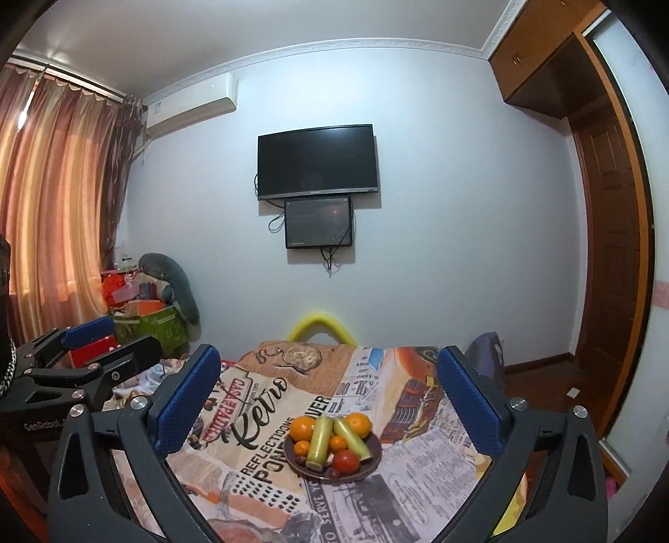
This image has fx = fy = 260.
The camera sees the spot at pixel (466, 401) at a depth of 0.08 meters.
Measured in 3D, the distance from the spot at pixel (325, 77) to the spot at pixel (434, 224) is 1.26 meters.
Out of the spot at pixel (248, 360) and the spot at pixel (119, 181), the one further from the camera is the spot at pixel (119, 181).
